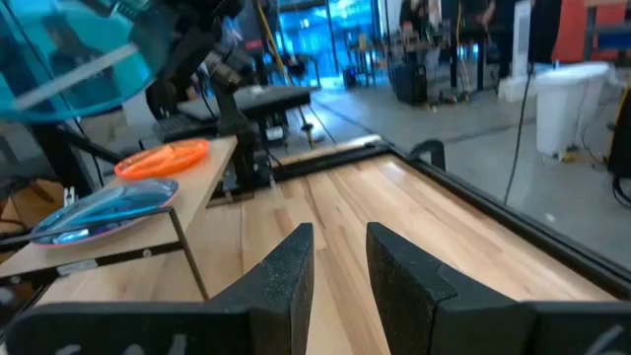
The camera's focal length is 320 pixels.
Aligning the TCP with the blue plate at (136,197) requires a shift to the left.
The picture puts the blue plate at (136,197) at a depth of 397mm.
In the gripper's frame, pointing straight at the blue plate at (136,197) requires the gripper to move down.
